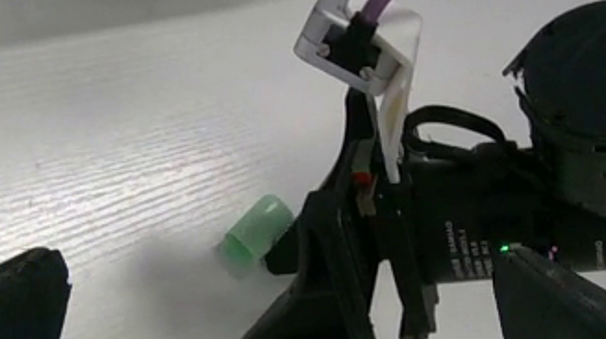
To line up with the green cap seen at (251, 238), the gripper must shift left.
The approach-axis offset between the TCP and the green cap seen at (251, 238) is 5.9in.
